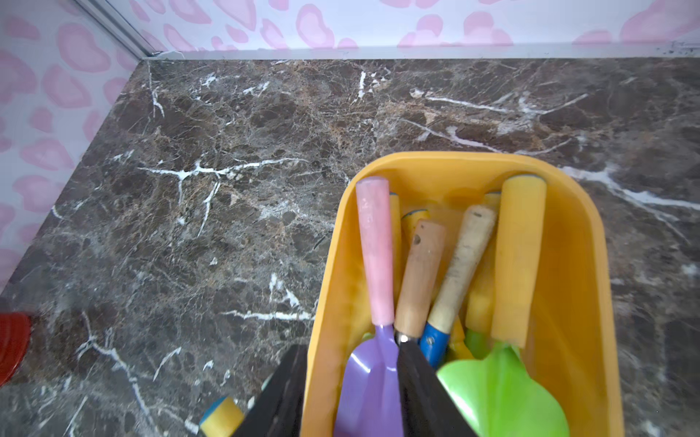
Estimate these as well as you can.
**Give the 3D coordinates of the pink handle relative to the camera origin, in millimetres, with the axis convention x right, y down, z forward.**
(20, 24, 179)

